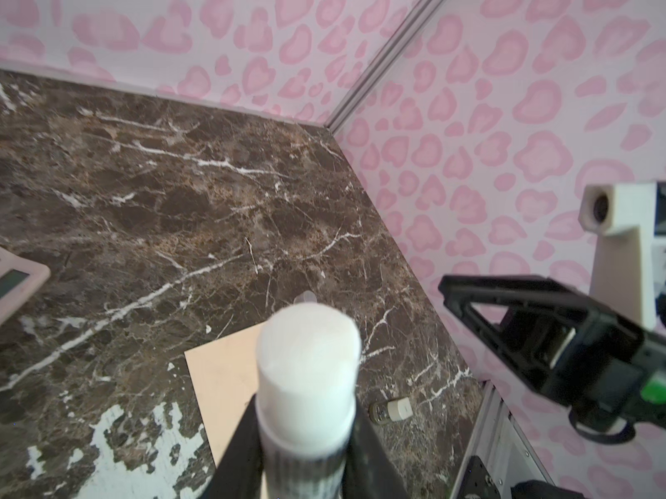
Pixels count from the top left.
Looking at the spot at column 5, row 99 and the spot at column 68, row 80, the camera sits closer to the spot at column 5, row 99.
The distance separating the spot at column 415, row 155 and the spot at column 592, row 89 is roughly 12 inches.
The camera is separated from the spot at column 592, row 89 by 21 inches.
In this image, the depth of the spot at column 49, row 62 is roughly 13 inches.
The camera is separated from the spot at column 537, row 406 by 26 inches.
